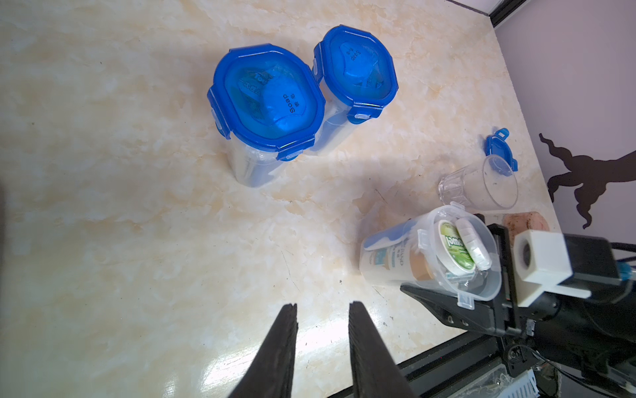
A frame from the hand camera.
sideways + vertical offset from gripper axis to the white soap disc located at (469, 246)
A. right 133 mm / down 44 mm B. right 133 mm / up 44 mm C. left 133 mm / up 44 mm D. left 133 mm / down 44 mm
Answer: A
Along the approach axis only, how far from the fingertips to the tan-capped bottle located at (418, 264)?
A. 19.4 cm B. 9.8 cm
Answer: B
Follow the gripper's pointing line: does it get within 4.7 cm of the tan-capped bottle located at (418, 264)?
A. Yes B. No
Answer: B
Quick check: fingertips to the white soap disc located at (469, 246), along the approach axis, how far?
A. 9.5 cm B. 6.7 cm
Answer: A
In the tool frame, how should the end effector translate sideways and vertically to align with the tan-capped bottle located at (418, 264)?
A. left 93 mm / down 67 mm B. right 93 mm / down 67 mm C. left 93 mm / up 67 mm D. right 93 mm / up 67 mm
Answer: B
